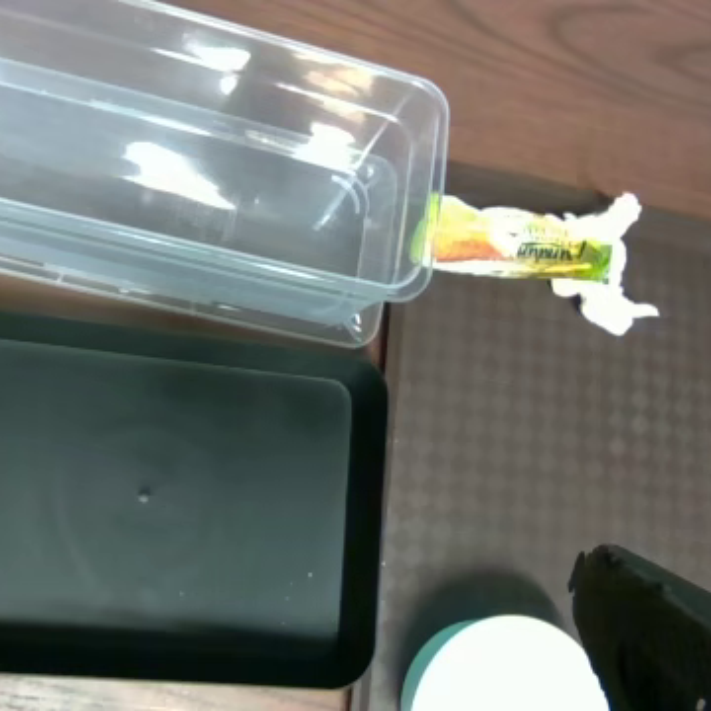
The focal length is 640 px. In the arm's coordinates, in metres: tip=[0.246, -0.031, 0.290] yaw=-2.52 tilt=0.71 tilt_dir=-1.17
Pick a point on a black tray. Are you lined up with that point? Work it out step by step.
Black tray: at (135, 471)
Where the gripper would land if lowered vertically: (166, 525)
Gap right in the image: about -0.020 m
Gap up in the image: about 0.033 m
Image right, in the arm's axes = (cos(yaw), sin(yaw)) = (cos(-2.52), sin(-2.52)) = (-0.813, -0.582)
Image up, in the arm's axes = (-sin(yaw), cos(yaw)) = (0.582, -0.813)
Move = gap right * image right + gap up * image up = -0.020 * (-0.813, -0.582) + 0.033 * (0.582, -0.813) = (0.035, -0.015) m
New position = tip + move = (0.246, -0.031) + (0.035, -0.015) = (0.281, -0.046) m
Distance to move = sqrt(0.035^2 + (-0.015)^2) = 0.038 m
Lined up (within 0.02 m)? 0.038 >= 0.02, so no
